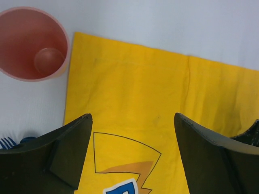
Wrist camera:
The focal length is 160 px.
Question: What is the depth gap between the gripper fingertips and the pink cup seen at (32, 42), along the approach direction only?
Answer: about 15.0 cm

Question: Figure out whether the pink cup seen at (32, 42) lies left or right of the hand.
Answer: left

